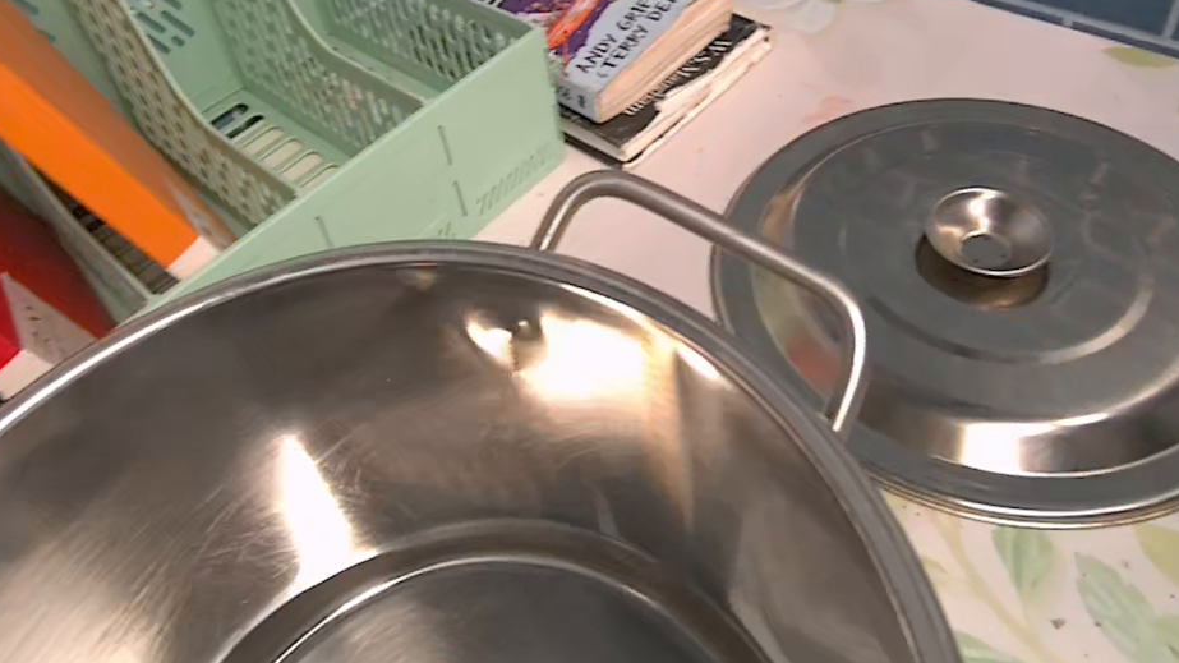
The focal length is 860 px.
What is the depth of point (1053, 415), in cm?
36.7
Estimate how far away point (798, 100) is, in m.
0.541
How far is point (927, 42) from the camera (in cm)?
56.2
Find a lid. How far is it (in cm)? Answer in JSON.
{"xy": [1081, 308], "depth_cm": 39.2}
